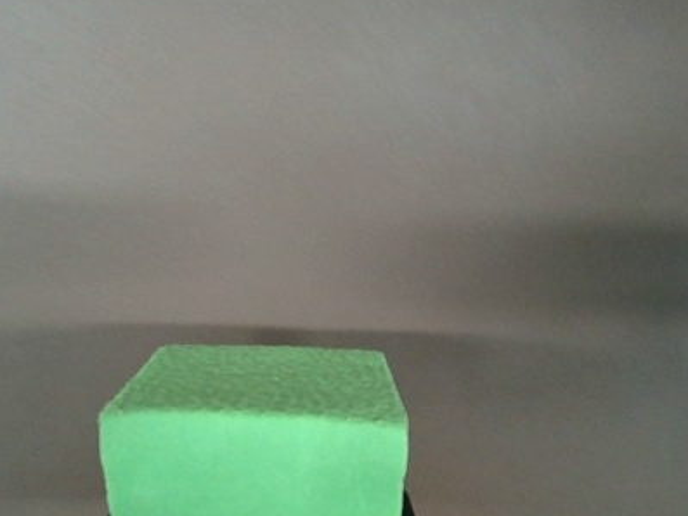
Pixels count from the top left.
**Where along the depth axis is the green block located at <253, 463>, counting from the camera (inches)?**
4.8in.

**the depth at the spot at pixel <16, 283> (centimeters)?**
22.0cm.

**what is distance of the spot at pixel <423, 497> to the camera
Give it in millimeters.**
242mm.

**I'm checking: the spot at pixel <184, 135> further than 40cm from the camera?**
Nope.

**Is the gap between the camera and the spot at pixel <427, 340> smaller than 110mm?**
Nope.

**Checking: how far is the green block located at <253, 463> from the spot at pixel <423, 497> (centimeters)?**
13.8cm.

